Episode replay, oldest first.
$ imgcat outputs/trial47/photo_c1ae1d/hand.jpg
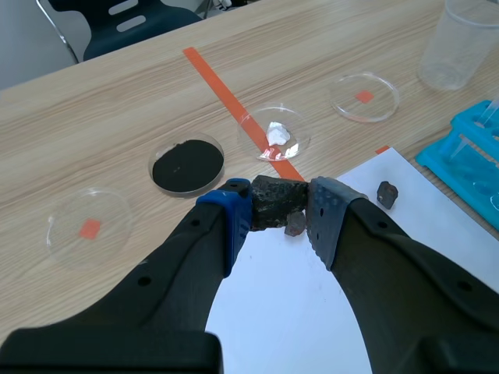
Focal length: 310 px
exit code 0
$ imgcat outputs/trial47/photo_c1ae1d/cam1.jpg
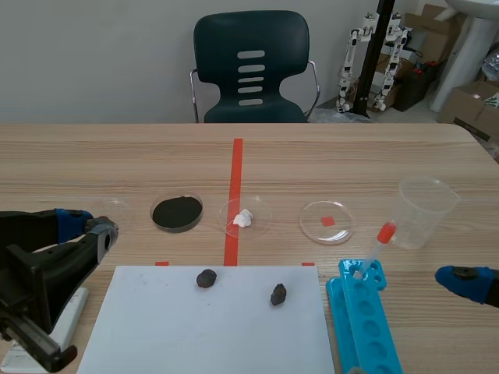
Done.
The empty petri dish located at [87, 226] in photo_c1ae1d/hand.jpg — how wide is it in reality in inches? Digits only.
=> 3.6
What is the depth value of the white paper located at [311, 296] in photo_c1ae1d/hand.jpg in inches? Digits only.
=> 11.2
